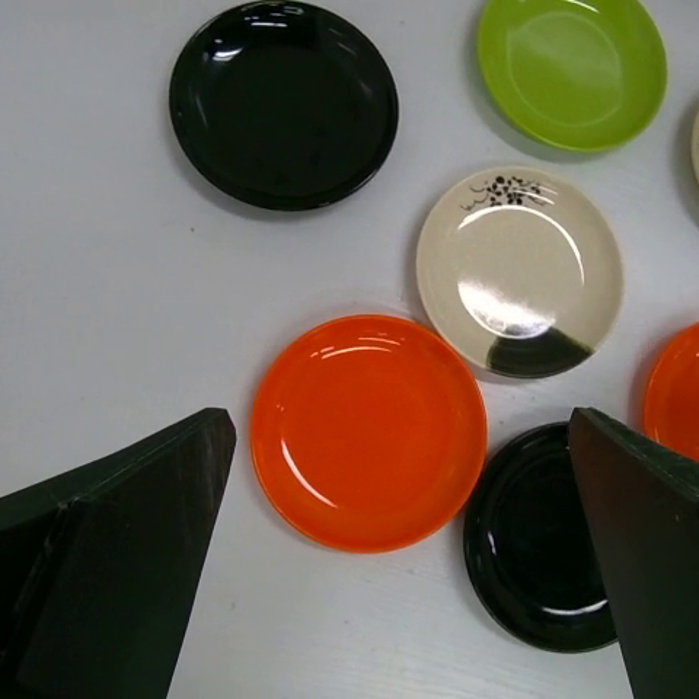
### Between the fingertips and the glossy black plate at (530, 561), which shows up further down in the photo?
the glossy black plate at (530, 561)

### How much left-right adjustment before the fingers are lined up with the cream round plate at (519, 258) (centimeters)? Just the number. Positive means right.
7.8

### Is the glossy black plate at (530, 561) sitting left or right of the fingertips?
right

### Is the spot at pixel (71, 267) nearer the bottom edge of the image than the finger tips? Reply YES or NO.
NO

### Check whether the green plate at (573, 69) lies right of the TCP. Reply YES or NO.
YES

